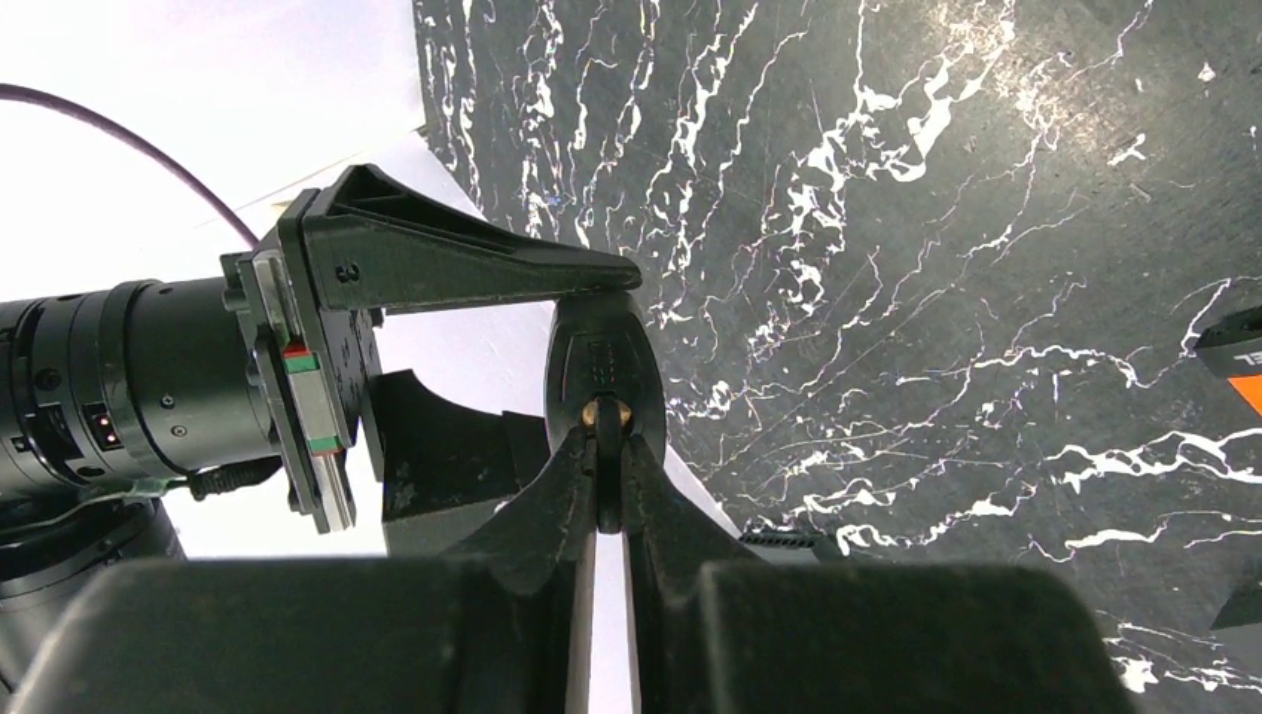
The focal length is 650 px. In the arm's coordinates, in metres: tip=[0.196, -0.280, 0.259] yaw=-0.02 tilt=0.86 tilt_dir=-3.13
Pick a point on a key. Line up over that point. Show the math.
Key: at (609, 473)
Spot straight below the gripper: (1090, 85)
Offset right in the image: about 0.019 m, after correcting for the viewing angle (in raw pixels, the point is left of the landing spot)
Offset up in the image: about 0.030 m, after correcting for the viewing angle (in raw pixels, the point is below the landing spot)
Image right, in the arm's axes = (cos(yaw), sin(yaw)) = (cos(-0.02), sin(-0.02)) = (1.000, -0.020)
Image up, in the arm's axes = (-sin(yaw), cos(yaw)) = (0.020, 1.000)
Move = offset right * image right + offset up * image up = 0.019 * (1.000, -0.020) + 0.030 * (0.020, 1.000) = (0.020, 0.030) m
Goal = tip + move = (0.196, -0.280) + (0.020, 0.030) = (0.216, -0.250) m
Distance to move = sqrt(0.020^2 + 0.030^2) = 0.036 m
Lined up to begin with (within 0.02 m)? 0.036 >= 0.02, so no
